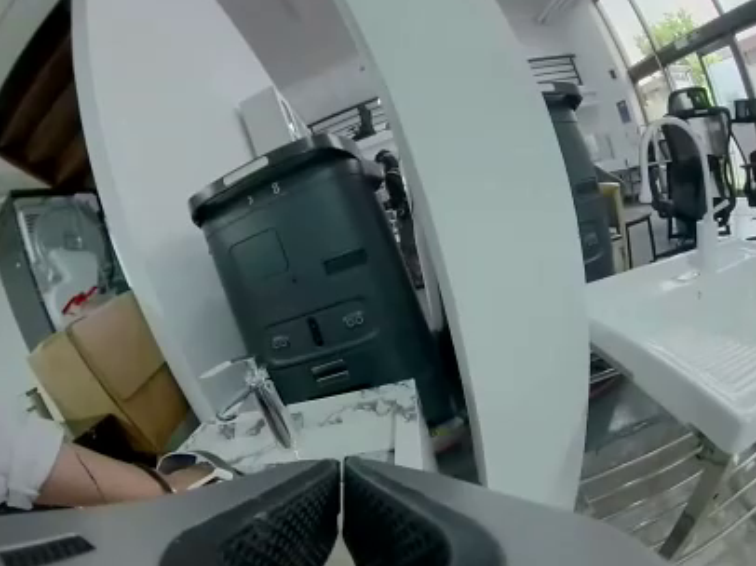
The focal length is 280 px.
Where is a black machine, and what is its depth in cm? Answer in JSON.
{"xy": [317, 287], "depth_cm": 77.0}
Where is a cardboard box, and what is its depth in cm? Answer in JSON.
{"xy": [110, 369], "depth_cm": 67.5}
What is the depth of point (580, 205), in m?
0.678
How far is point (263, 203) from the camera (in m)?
0.728
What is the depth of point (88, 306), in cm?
96.5
